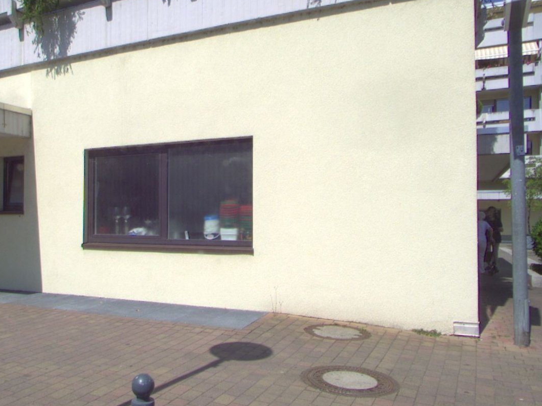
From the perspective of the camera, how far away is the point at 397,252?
6.36 meters

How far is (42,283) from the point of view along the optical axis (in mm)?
8066

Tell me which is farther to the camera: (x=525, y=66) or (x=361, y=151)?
(x=361, y=151)

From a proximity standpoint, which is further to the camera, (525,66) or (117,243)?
(117,243)

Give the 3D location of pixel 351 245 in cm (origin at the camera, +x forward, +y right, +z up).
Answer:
(652, 97, -51)

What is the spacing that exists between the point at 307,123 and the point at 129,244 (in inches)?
128

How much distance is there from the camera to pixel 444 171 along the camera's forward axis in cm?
622

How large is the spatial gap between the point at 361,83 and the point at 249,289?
294 cm

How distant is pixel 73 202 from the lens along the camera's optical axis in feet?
26.0

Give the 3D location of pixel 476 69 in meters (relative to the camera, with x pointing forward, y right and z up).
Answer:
(6.14, 2.27, 1.45)

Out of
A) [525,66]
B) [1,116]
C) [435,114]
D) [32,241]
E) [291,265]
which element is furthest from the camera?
[32,241]

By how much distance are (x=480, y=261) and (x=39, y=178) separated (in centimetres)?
669

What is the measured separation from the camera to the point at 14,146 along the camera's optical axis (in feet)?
27.5

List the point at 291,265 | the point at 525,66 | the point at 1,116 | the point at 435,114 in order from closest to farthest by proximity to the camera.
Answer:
1. the point at 525,66
2. the point at 435,114
3. the point at 291,265
4. the point at 1,116

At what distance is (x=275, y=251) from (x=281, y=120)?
1678 millimetres

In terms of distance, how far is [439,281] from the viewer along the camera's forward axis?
620 centimetres

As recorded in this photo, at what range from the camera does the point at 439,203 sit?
625 centimetres

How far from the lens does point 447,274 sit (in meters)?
6.17

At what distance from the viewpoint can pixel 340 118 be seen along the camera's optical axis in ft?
21.7

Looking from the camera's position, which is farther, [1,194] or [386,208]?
[1,194]

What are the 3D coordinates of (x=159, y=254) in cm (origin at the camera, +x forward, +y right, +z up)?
(736, -167, -75)

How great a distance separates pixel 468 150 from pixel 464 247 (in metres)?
1.06

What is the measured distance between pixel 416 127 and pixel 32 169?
20.1ft
